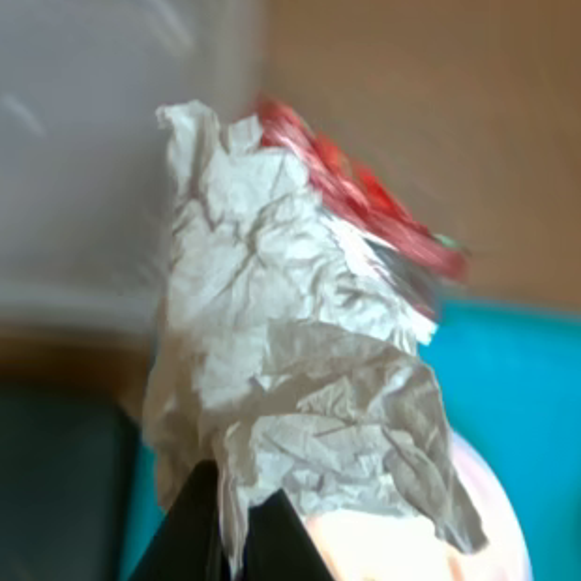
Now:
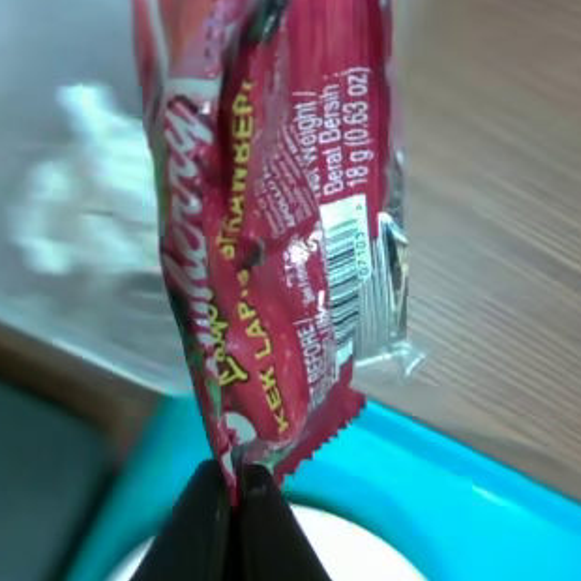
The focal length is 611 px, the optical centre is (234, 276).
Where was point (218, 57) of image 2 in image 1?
moved
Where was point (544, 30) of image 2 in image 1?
out of view
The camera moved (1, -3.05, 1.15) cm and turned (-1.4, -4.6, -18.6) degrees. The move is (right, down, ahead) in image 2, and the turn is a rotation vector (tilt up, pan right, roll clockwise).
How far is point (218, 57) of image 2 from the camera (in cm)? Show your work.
Same point in image 1: it moved, so can't triangulate
Estimated depth ≈ 8.2 cm
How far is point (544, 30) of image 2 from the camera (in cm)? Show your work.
Same point in image 1: out of view, so can't triangulate
Estimated depth ≈ 32.4 cm
